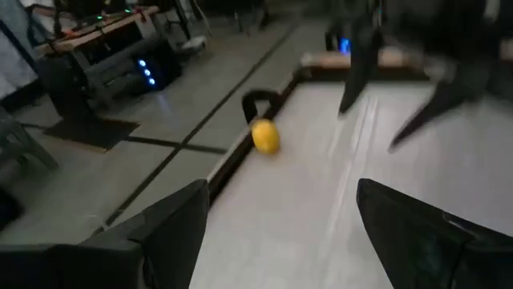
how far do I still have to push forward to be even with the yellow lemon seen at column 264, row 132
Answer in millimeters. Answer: Looks like 350 millimeters.
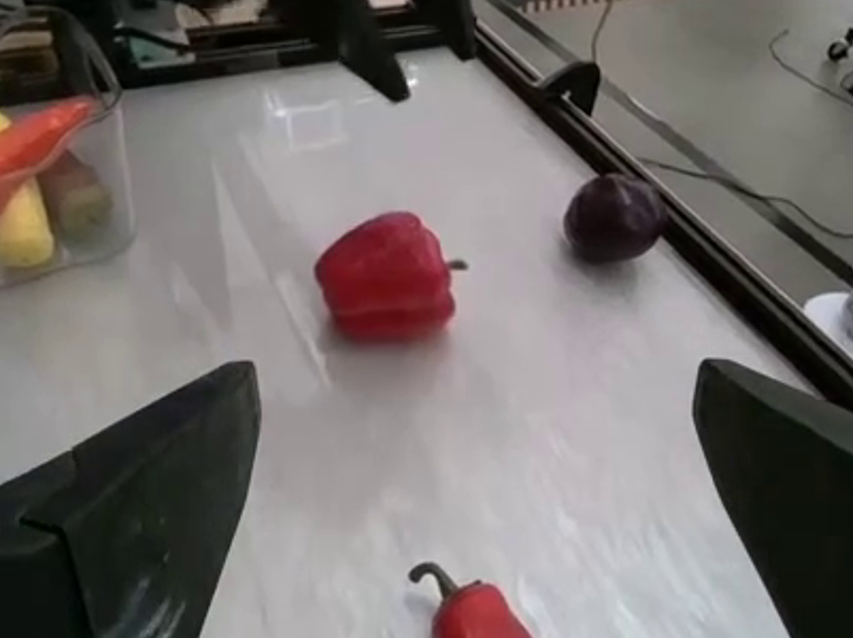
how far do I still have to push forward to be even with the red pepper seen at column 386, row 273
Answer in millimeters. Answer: Looks like 283 millimeters.
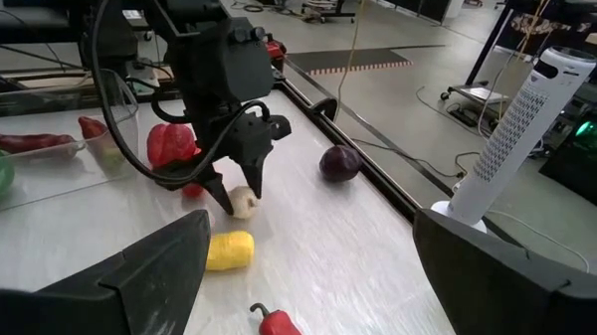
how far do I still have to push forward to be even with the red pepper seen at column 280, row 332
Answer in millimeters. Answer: Looks like 143 millimeters.
